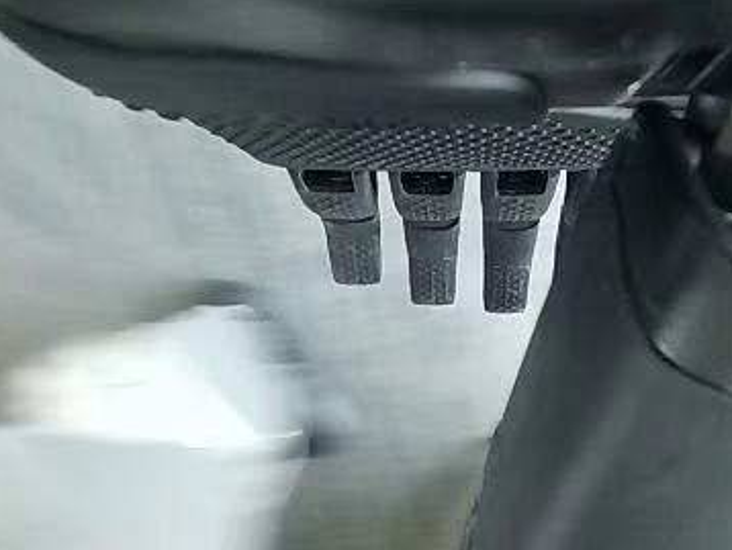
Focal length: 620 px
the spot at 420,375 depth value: 68 cm
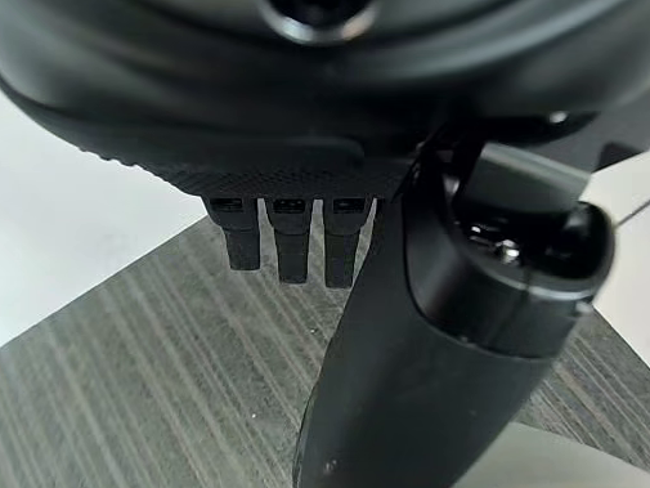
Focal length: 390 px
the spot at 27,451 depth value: 57 cm
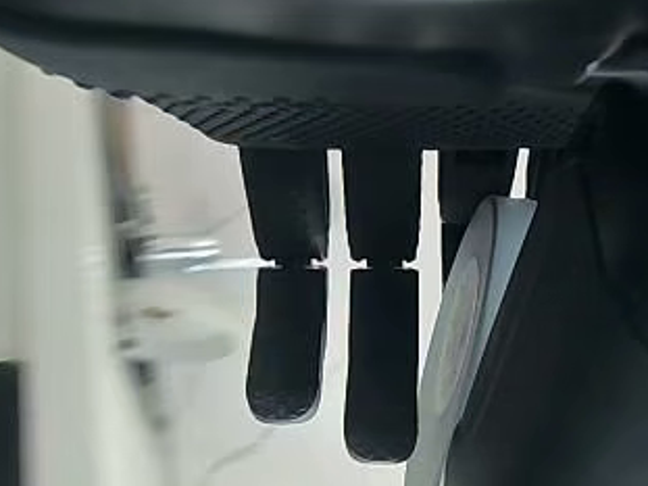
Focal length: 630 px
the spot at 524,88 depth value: 6 cm
